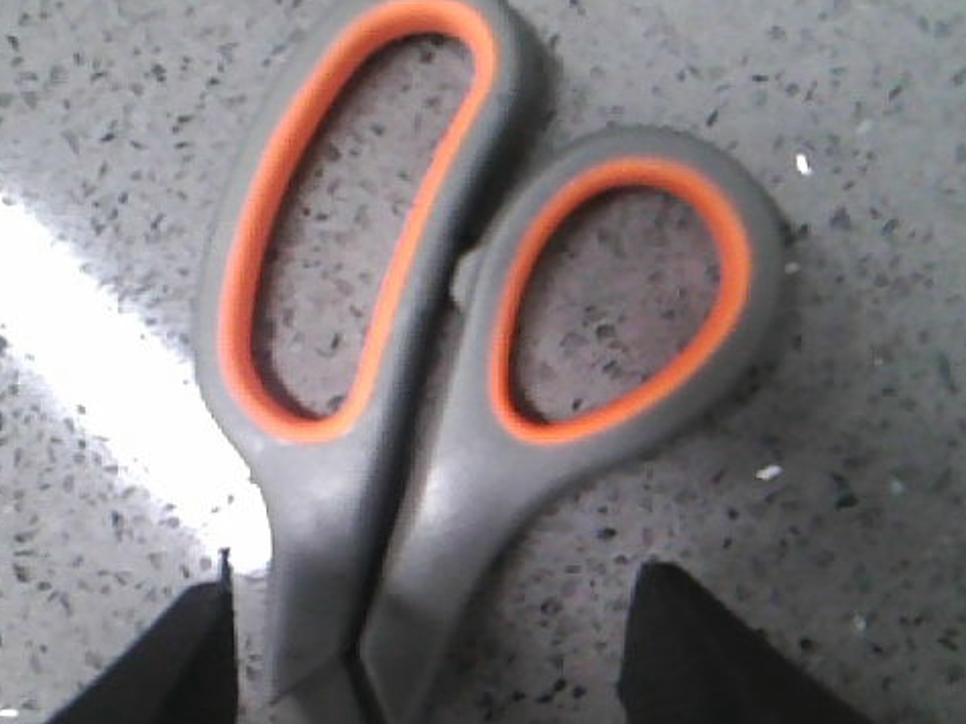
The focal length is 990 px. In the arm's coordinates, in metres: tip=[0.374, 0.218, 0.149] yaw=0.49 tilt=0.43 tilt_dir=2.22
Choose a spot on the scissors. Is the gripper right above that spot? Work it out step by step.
Scissors: pixel (383, 546)
Spot straight below the gripper: (450, 615)
Offset right in the image: about -0.009 m
Offset up in the image: about 0.009 m
Image right, in the arm's axes = (cos(yaw), sin(yaw)) = (cos(0.49), sin(0.49)) = (0.882, 0.471)
Image up, in the arm's axes = (-sin(yaw), cos(yaw)) = (-0.471, 0.882)
Move = offset right * image right + offset up * image up = -0.009 * (0.882, 0.471) + 0.009 * (-0.471, 0.882) = (-0.012, 0.004) m
Target = tip + move = (0.374, 0.218) + (-0.012, 0.004) = (0.362, 0.222) m
Distance to move = sqrt((-0.012)^2 + 0.004^2) = 0.013 m
Lined up (within 0.02 m)? 0.013 < 0.02, so yes
